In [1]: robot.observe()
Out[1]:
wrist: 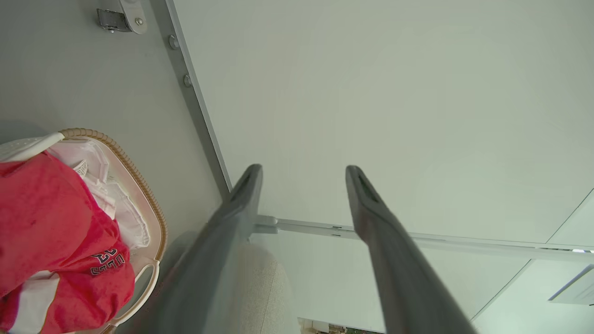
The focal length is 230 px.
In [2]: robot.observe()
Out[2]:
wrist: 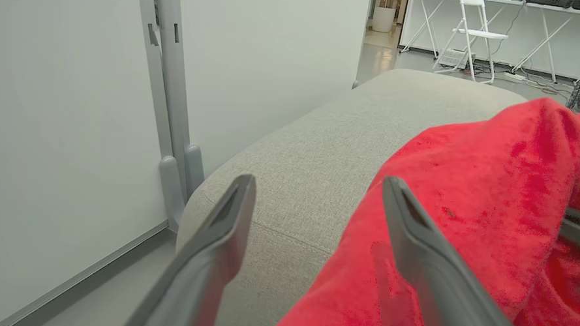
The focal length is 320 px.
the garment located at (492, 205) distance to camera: 0.111m
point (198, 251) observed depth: 0.077m
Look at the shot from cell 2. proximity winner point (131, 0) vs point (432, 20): Point (131, 0)
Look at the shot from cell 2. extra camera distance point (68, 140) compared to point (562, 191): 0.409m
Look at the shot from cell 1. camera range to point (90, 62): 0.414m
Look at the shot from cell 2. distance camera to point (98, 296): 0.644m
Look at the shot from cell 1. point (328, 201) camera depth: 0.808m
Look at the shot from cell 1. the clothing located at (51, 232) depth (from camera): 0.228m
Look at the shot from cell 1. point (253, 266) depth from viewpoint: 0.601m
